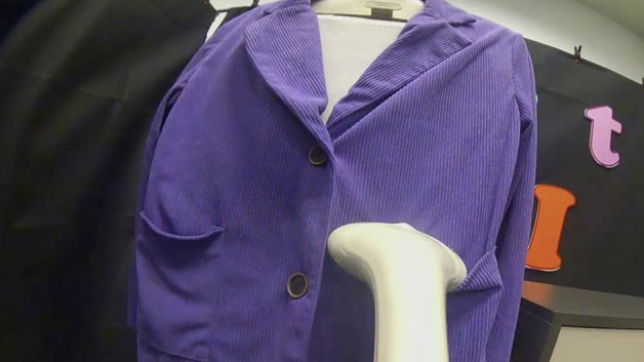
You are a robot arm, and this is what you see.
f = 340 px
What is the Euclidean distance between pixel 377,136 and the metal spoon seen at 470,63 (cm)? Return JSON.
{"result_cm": null}
How much is the distance from the purple jacket seen at 325,209 to pixel 361,110 (cm)? Return JSON.
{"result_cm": 12.1}
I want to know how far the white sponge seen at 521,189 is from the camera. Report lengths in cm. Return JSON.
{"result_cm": null}
Estimate how far from the lens pixel 391,317 is. Report lengths in cm. Return JSON.
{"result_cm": 12.7}
